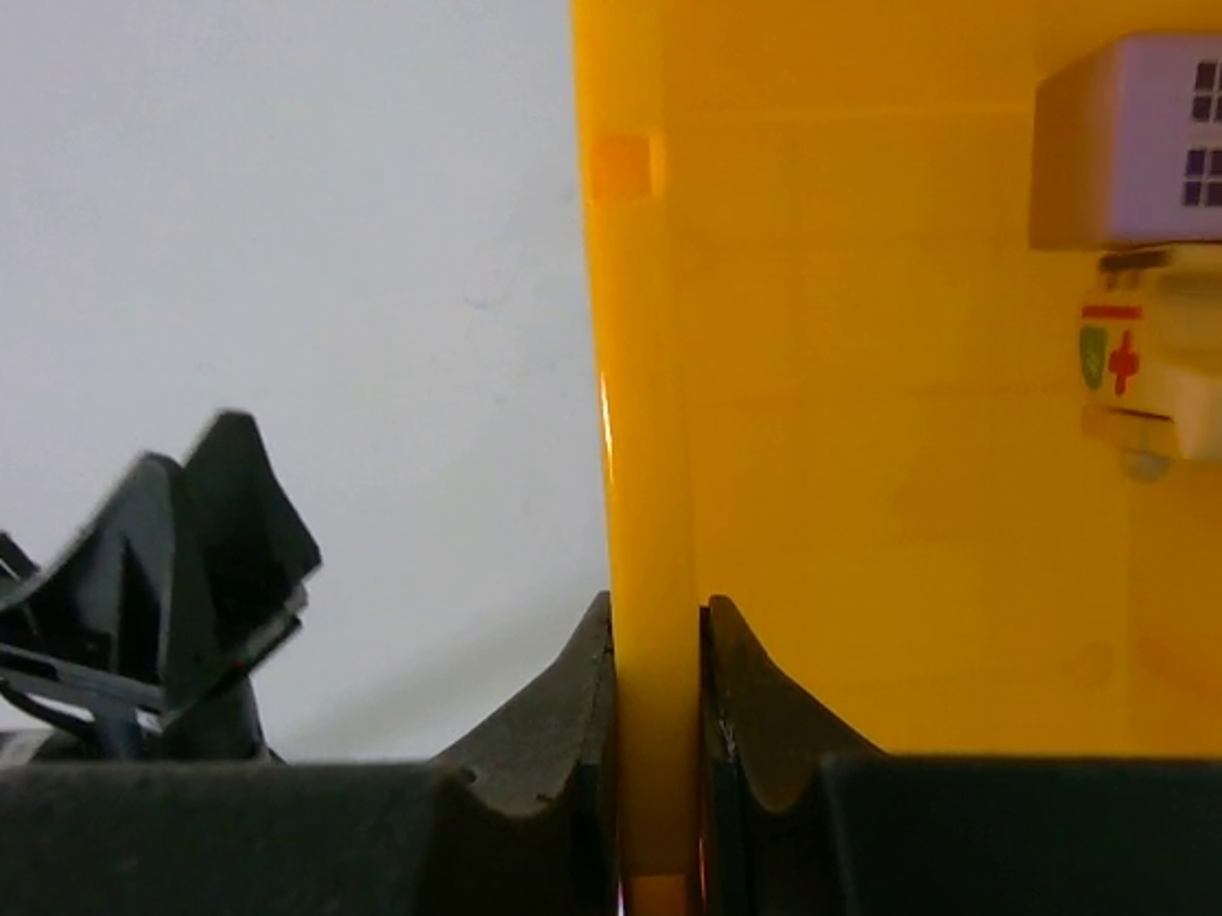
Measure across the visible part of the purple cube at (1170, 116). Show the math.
True size ≈ 3.9 cm
Endpoints: (1170, 36), (1170, 241)
Size in pixels = 241 − 36 = 205 px
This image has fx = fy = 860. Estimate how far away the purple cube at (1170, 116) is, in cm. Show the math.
Distance = focal length × true size ÷ size in pixels = 860 × 3.9 ÷ 205 = 16.4 cm
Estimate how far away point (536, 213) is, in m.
0.65
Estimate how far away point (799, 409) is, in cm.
20.4
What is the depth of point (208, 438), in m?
0.27
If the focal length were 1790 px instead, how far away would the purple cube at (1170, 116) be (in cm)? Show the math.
Distance = focal length × true size ÷ size in pixels = 1790 × 3.9 ÷ 205 = 34.1 cm
